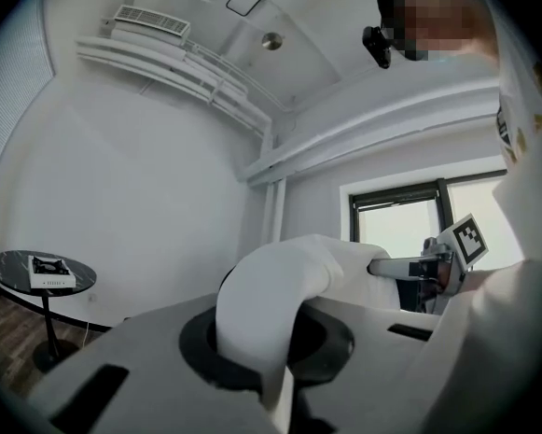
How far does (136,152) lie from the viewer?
104.7cm

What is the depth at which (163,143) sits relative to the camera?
1.263 m

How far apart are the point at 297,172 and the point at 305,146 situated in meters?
0.397

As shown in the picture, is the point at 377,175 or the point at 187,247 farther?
the point at 187,247

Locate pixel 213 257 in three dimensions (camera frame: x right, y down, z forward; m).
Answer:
(-0.686, 0.483, 1.563)

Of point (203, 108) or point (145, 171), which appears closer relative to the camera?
point (145, 171)

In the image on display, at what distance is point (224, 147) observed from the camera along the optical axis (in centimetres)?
184.2

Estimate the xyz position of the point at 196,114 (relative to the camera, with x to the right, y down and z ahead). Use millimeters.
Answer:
(-1031, -1462, 1568)

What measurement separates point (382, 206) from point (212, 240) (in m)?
1.935

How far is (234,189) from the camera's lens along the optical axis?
6.186 ft

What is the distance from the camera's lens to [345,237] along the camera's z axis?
131.1 centimetres

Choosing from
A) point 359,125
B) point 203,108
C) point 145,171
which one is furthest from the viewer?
point 203,108

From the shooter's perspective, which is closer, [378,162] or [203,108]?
[378,162]

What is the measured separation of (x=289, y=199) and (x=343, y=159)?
801 millimetres

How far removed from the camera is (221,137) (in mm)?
1827

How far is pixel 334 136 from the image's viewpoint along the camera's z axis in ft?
3.648

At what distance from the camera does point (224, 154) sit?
1831 mm

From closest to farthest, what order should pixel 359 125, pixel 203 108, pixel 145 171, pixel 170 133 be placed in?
pixel 359 125 < pixel 145 171 < pixel 170 133 < pixel 203 108

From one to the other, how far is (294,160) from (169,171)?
1.389m

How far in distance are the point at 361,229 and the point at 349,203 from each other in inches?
12.09

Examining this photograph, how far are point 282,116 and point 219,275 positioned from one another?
2.706 m

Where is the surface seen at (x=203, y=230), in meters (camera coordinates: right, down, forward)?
(-0.781, 0.154, 1.531)

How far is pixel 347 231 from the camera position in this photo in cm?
135.4
